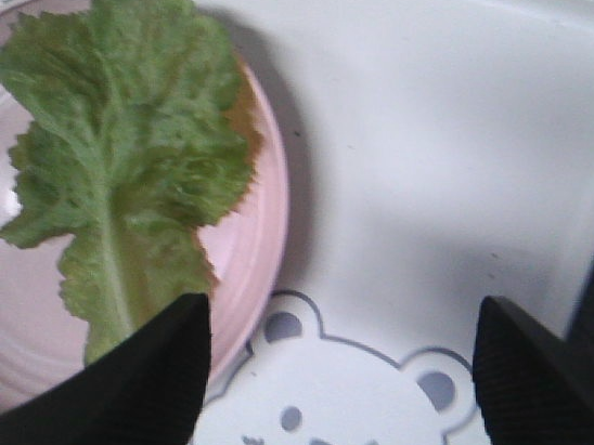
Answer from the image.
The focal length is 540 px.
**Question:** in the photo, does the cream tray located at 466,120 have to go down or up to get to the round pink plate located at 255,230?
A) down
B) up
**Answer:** A

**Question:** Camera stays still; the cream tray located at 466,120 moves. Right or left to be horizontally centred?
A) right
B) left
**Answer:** B

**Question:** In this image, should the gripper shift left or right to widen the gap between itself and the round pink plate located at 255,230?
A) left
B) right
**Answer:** B

